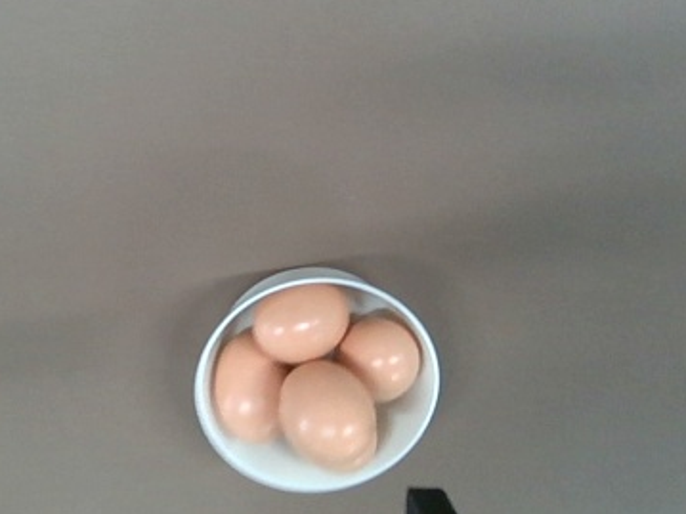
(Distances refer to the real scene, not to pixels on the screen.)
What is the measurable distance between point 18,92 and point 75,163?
0.142 feet

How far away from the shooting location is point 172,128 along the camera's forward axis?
0.35 m

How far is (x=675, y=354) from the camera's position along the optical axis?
44.0 centimetres

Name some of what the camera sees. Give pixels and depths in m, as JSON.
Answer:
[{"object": "egg", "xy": [329, 413], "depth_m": 0.333}]

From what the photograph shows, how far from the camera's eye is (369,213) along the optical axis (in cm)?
38.4

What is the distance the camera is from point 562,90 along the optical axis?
376mm

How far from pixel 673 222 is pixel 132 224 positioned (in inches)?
11.09

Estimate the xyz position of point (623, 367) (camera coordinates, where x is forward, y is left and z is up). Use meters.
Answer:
(0.438, -0.155, -0.062)

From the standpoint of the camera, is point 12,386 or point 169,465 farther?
point 169,465

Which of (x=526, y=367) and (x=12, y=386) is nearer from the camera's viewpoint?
(x=12, y=386)

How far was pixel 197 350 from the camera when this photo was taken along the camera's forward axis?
1.308ft

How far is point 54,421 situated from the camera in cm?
40.1

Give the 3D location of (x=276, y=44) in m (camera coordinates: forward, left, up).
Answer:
(0.347, 0.032, 0.101)

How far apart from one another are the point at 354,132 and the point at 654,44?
0.492 feet

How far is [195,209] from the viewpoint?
0.37 meters

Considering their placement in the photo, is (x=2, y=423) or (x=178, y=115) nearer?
(x=178, y=115)

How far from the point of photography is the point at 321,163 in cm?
37.1

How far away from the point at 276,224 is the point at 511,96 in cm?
13.2
